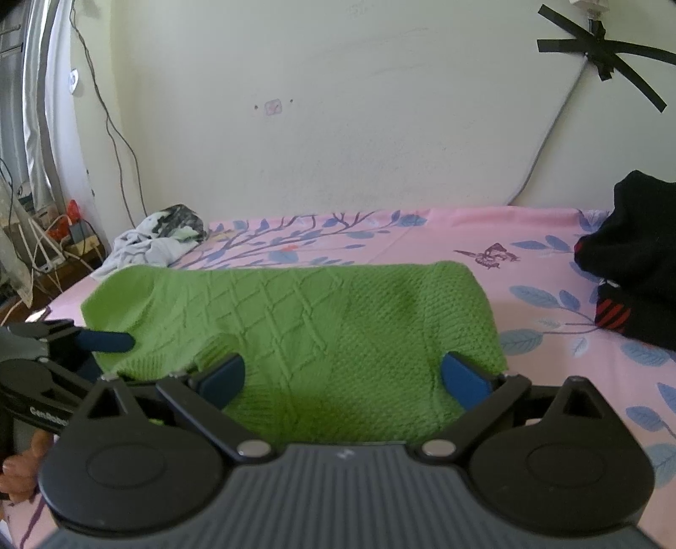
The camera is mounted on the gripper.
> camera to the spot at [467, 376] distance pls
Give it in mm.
108 mm
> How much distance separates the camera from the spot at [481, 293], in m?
0.176 m
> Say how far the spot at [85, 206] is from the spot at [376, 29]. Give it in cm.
92.9 cm
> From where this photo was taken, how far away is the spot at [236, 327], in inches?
8.4 in
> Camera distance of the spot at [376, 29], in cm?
34.6 cm
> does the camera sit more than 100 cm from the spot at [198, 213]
No
